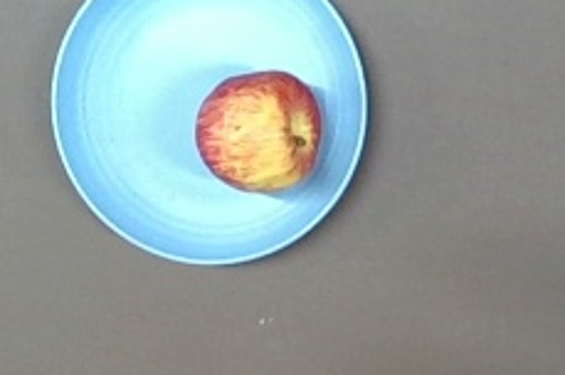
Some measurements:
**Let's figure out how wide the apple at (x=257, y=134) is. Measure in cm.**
About 7.4 centimeters

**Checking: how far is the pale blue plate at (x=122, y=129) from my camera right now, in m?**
About 0.620 meters

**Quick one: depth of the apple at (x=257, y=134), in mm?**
About 549 millimeters

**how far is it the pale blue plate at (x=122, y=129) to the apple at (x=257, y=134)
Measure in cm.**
About 11.8 centimeters

